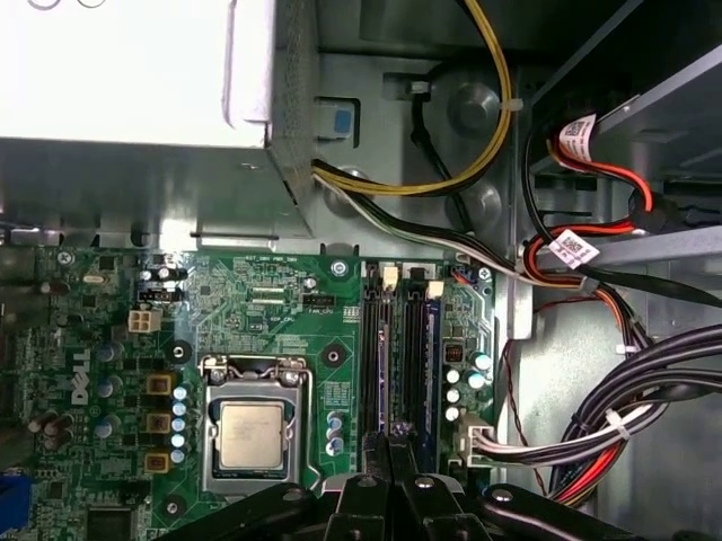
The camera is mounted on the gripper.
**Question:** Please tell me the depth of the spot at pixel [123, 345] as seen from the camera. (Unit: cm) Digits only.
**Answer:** 22

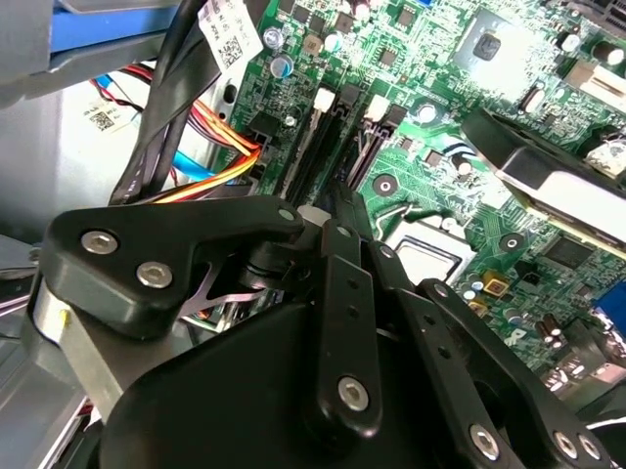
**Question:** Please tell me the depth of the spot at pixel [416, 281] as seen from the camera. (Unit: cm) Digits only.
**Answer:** 21

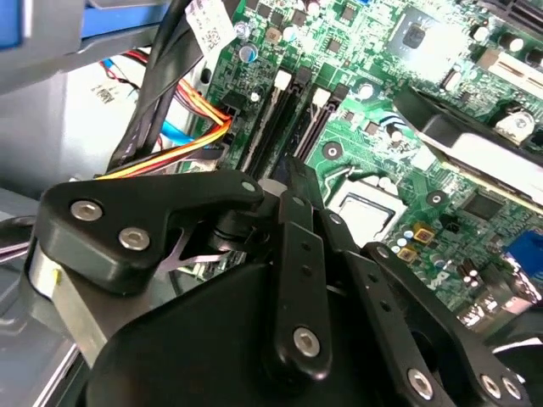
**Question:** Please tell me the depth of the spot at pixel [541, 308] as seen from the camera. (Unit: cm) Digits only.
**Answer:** 18

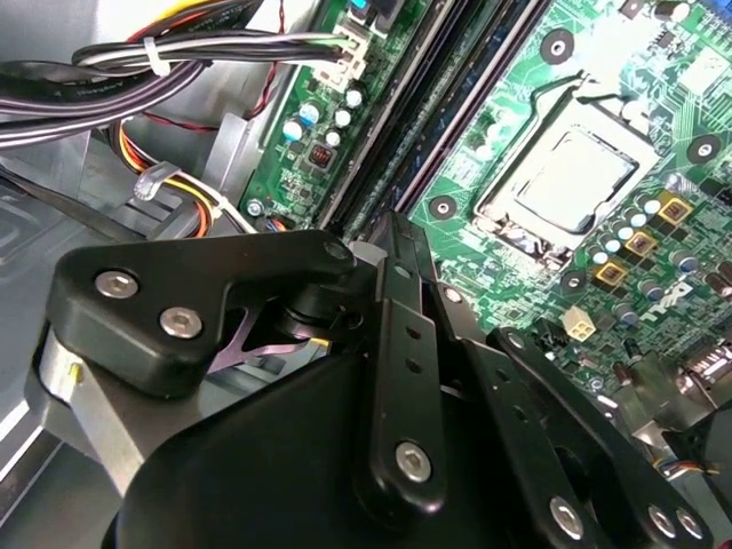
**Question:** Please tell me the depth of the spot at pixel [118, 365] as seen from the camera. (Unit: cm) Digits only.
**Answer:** 7

